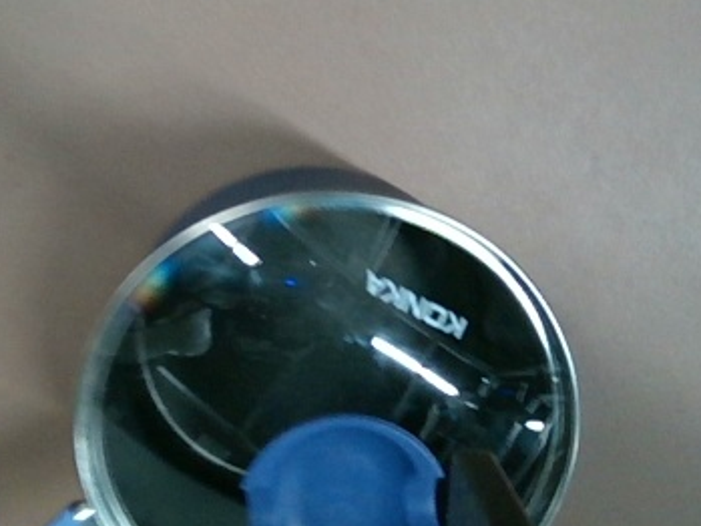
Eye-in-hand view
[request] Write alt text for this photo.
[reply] A close view from above of a dark pot with a clear KONKA lid on a brownish surface.
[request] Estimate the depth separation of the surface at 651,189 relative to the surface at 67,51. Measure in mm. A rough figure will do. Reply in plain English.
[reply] Taking the surface at 67,51 as the reference, the surface at 651,189 is farther away by 49 mm.
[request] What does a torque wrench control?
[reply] how tightly a bolt is turned
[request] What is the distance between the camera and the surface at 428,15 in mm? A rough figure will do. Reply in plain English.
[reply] The distance from the camera to the surface at 428,15 comes out to 316 mm.
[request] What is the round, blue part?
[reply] the lid's knob
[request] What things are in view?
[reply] a pot with a glass lid, on a plain surface
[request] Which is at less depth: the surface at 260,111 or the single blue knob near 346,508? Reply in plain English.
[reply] Measured from the camera, the closer of the surface at 260,111 and the single blue knob near 346,508 is the single blue knob near 346,508.
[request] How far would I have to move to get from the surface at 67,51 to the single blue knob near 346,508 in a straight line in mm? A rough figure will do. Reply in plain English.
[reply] A string stretched from the surface at 67,51 to the single blue knob near 346,508 would measure 206 mm.
